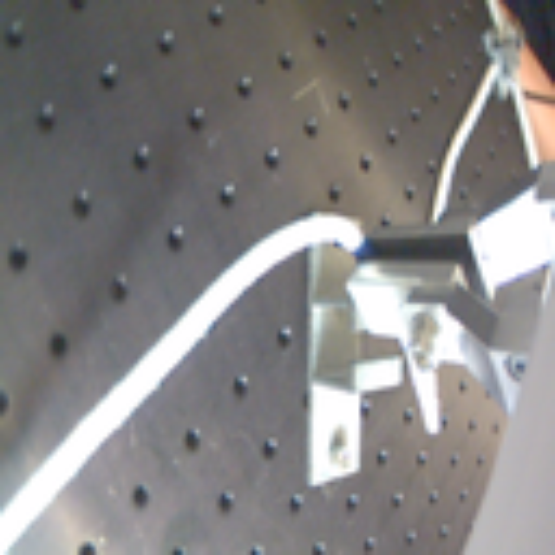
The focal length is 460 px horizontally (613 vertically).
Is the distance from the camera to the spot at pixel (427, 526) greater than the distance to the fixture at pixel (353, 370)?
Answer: yes
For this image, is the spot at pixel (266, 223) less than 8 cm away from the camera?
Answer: no
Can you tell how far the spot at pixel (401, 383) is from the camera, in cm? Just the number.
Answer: 23.0
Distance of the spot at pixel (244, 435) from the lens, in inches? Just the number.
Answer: 6.9
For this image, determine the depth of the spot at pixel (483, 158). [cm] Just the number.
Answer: 28.5
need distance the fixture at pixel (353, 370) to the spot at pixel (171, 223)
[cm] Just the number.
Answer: 7.9
